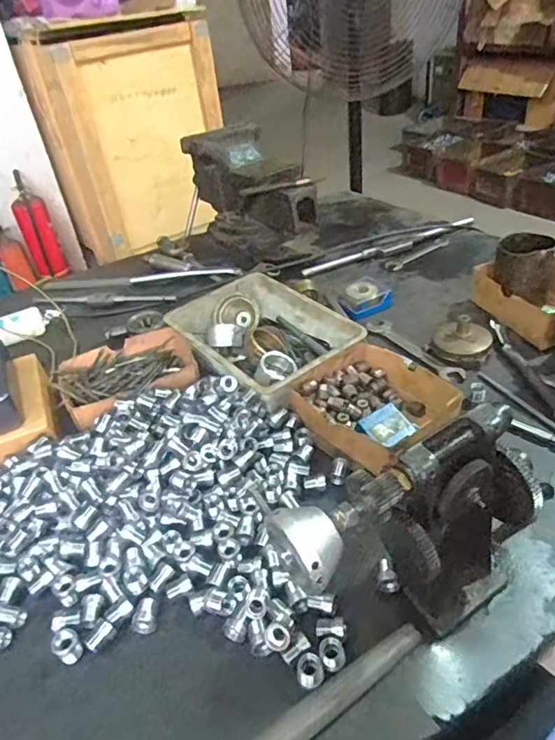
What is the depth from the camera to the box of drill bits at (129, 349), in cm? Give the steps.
Edge pixels: (62, 401), (190, 347)
True span across the view ≈ 18.9 cm
Apparent span = sqrt((190 - 62)^2 + (401 - 347)^2) = 139 px
Focal length ≈ 520 px
Distance from the camera = focal length * true span / apparent span = 520 * 18.9 / 139 = 70.7 cm
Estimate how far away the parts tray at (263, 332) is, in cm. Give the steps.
Edge pixels: (165, 317), (365, 337)
True span across the view ≈ 28.1 cm
Apparent span = sqrt((365 - 165)^2 + (337 - 317)^2) = 201 px
Distance from the camera = focal length * true span / apparent span = 520 * 28.1 / 201 = 72.7 cm
